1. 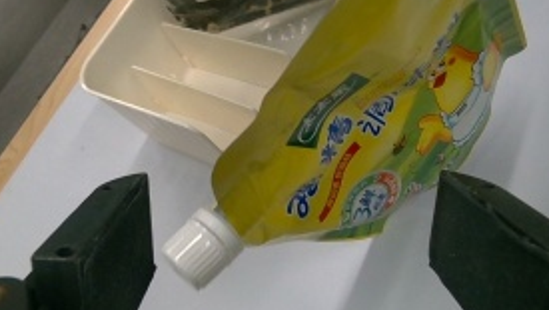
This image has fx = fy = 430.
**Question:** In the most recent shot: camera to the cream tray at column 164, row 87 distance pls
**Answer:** About 344 millimeters

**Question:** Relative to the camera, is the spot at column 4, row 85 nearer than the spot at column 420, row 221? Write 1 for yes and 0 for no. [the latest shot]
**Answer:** 0

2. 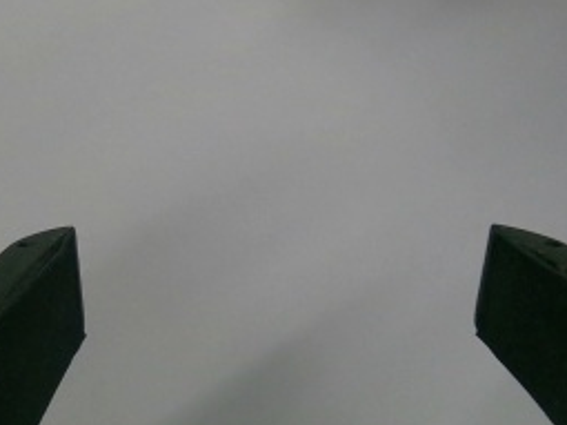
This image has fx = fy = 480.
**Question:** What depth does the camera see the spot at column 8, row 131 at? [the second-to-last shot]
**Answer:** About 1379 millimeters

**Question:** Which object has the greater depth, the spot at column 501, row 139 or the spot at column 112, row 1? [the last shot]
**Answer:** The spot at column 112, row 1

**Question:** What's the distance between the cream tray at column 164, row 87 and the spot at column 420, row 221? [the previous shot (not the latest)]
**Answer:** About 215 millimeters

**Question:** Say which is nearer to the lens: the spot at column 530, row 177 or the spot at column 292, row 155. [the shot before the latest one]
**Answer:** The spot at column 292, row 155

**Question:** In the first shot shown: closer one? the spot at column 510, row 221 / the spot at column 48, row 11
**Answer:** The spot at column 510, row 221

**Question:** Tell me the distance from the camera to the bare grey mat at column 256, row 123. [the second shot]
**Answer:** About 214 millimeters

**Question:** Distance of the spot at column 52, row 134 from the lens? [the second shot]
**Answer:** About 217 millimeters

